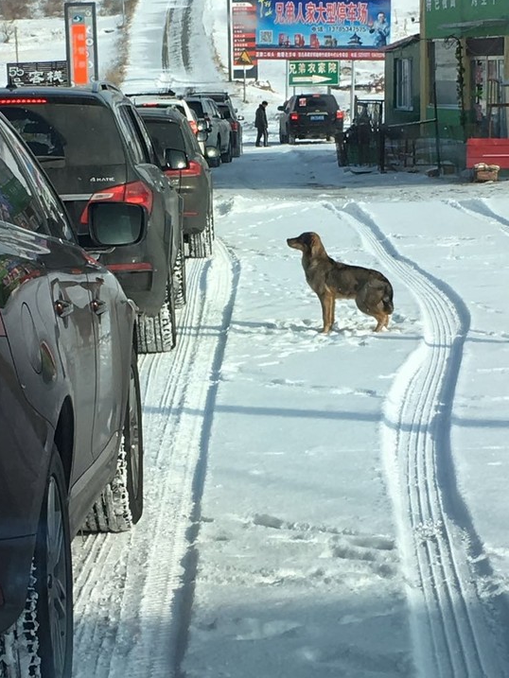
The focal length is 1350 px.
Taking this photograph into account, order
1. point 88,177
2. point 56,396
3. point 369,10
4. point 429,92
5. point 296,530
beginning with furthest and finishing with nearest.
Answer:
point 369,10 > point 429,92 > point 88,177 > point 296,530 > point 56,396

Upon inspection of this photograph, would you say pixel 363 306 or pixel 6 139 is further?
pixel 363 306

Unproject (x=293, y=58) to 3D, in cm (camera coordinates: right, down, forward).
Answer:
(181, -1294, 6260)

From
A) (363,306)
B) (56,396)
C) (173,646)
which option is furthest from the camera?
(363,306)

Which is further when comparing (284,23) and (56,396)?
(284,23)

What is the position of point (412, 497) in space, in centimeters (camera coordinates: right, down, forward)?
(67, 68, 574)

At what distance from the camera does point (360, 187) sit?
1102 inches

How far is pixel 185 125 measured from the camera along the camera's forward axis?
14.7 meters

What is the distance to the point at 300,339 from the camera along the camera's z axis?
989 centimetres

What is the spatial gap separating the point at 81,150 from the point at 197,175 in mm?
5506

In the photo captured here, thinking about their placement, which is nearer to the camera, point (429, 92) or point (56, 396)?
point (56, 396)

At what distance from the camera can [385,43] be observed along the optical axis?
204 feet

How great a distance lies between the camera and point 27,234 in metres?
3.84

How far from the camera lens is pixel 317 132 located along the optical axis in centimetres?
4799

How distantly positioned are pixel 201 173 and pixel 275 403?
22.2 feet

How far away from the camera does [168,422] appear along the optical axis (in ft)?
23.9

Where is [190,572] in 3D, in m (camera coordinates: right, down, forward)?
(-0.23, 0.84, 4.82)

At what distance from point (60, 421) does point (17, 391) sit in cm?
48

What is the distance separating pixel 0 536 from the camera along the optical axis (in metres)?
2.93

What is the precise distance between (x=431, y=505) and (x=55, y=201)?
2040 millimetres

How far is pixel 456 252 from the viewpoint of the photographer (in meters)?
15.2

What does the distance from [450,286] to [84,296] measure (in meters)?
8.48

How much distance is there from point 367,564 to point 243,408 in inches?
110
